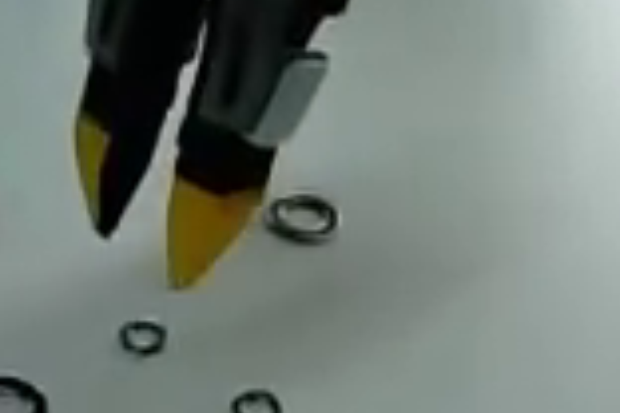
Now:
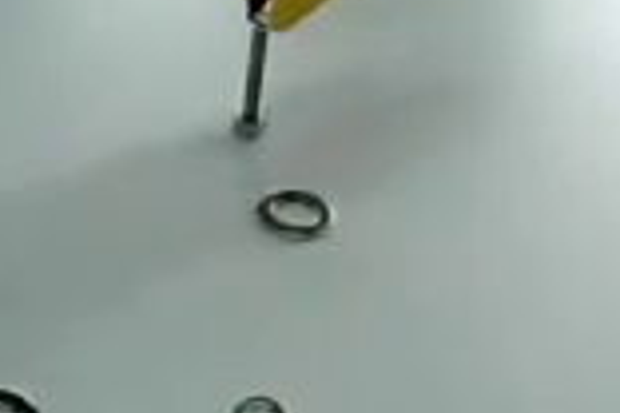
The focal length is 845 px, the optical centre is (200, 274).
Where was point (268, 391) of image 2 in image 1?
[266, 385]
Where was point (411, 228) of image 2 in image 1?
[417, 235]
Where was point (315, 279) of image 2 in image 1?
[321, 281]
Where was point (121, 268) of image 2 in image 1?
[132, 267]
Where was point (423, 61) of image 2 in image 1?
[439, 72]
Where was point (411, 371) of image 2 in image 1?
[408, 373]
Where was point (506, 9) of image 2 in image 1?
[526, 22]
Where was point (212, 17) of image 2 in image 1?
hidden
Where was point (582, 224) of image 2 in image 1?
[587, 234]
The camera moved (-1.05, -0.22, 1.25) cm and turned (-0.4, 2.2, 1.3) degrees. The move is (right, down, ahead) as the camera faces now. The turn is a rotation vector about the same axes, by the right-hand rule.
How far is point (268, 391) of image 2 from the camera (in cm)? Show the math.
In image 1: (266, 385)
Lens distortion: small
Corrected for the turn = (266, 385) rotated by (0.4, -2.2, -1.3) degrees = (236, 378)
Shift in x = 236 − 268 = -32 px
Pixels from centre = 236 − 200 = 36 px
Depth = (focal length × move right − pixels from centre × move ahead) ÷ shift = (845 × (-1.05) − 36 × 1.25) ÷ (-32) = (-887.25 − 45) ÷ (-32) = -932.25 ÷ (-32) = 29.1 cm
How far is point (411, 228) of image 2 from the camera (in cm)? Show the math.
In image 1: (417, 235)
Lens distortion: small
Corrected for the turn = (417, 235) rotated by (0.4, -2.2, -1.3) degrees = (382, 225)
Shift in x = 382 − 411 = -29 px
Pixels from centre = 382 − 200 = 182 px
Depth = (focal length × move right − pixels from centre × move ahead) ÷ shift = (845 × (-1.05) − 182 × 1.25) ÷ (-29) = (-887.25 − 227.5) ÷ (-29) = -1114.75 ÷ (-29) = 38.4 cm
